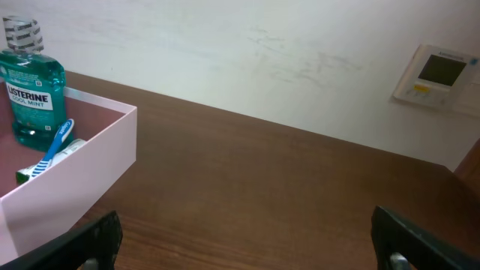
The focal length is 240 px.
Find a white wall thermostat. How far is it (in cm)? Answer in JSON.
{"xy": [442, 70], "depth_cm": 52.4}
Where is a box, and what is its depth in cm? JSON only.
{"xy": [43, 205], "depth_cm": 21.5}
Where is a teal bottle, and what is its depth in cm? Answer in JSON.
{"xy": [32, 73], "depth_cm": 29.3}
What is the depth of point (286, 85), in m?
0.584
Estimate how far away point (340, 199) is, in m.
0.409
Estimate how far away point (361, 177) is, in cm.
49.1
